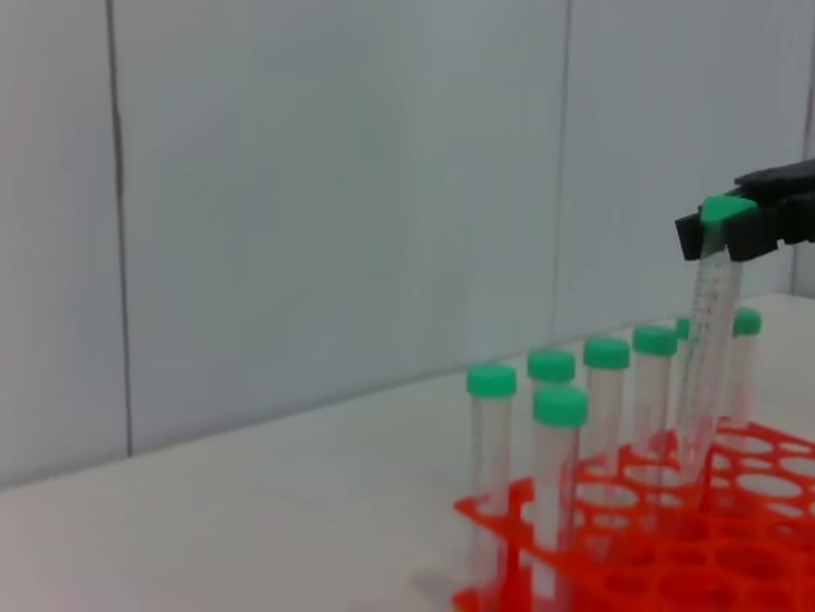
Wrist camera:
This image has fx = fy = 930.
Planning a pinch grasp on the green cap at (557, 405): how wide is it? In inches, please.
=> Around 0.8 inches.
